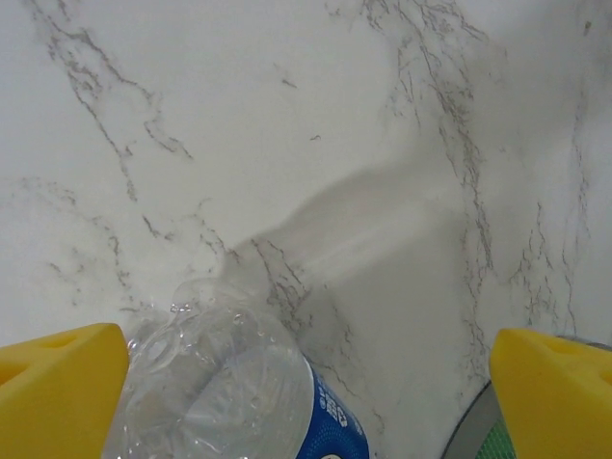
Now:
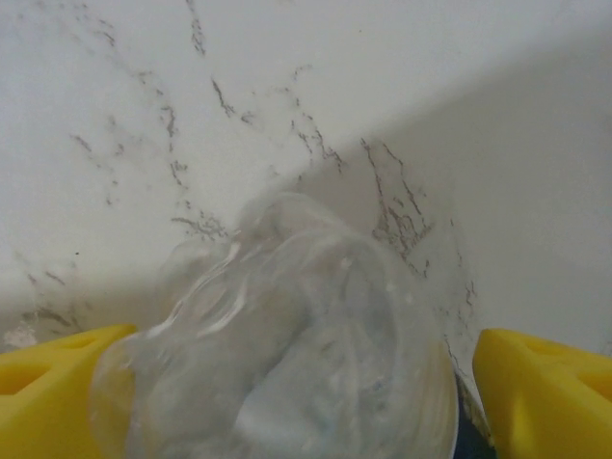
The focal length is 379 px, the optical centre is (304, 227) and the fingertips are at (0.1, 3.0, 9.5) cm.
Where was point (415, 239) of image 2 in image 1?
[299, 301]
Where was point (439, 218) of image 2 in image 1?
[315, 284]
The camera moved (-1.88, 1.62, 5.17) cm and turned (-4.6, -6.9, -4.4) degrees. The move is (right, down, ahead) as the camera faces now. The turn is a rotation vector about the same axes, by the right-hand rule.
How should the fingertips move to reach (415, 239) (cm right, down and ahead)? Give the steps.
In image 1: (299, 301)
Lens distortion: small
Without the rotation = (299, 301) rotated by (4.6, 6.9, 4.4) degrees = (340, 271)
Shift in x = 340 - 415 = -75 px
Pixels from centre = 340 - 304 = 36 px
Depth = (focal length · move right - pixels from centre · move ahead) / shift = (379 · (-1.88) - 36 · 5.17) / (-75) = (-712.52 - 186.12) / (-75) = -898.64 / (-75) = 12.0 cm
Right of the camera = (x - centre x) · depth / focal length = (415 - 304) · 12.0 / 379 = 3.5 cm
Down from the camera = (y - centre y) · depth / focal length = (239 - 227) · 12.0 / 379 = 0.4 cm
From the fingertips = (right, down, depth) - fingertips = (3.5, 0.4, 12.0) - (0.1, 3.0, 9.5) = (3.4, -2.6, 2.5) cm
Between the fingers? no
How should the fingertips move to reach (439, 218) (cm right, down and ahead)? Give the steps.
In image 1: (315, 284)
Lens distortion: small
Without the rotation = (315, 284) rotated by (4.6, 6.9, 4.4) degrees = (357, 256)
Shift in x = 357 - 439 = -82 px
Pixels from centre = 357 - 304 = 53 px
Depth = (focal length · move right - pixels from centre · move ahead) / shift = (379 · (-1.88) - 53 · 5.17) / (-82) = (-712.52 - 274.01) / (-82) = -986.53 / (-82) = 12.0 cm
Right of the camera = (x - centre x) · depth / focal length = (439 - 304) · 12.0 / 379 = 4.3 cm
Down from the camera = (y - centre y) · depth / focal length = (218 - 227) · 12.0 / 379 = -0.3 cm
From the fingertips = (right, down, depth) - fingertips = (4.3, -0.3, 12.0) - (0.1, 3.0, 9.5) = (4.2, -3.3, 2.5) cm
Between the fingers? no
